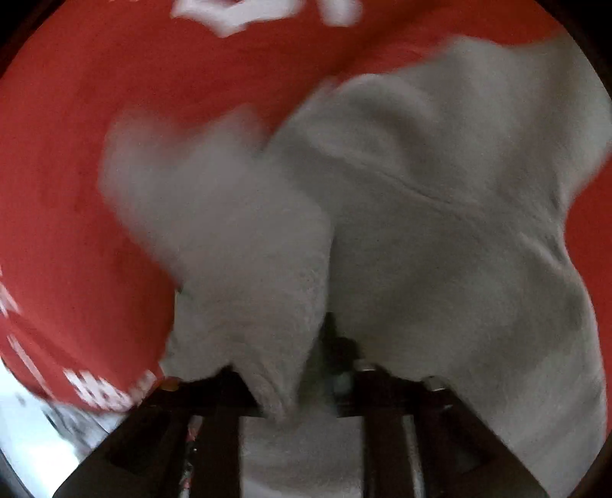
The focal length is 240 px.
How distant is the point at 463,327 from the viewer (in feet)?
0.324

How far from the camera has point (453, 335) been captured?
101 millimetres

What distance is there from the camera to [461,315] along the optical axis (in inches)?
3.99

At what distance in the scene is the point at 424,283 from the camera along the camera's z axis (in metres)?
0.117
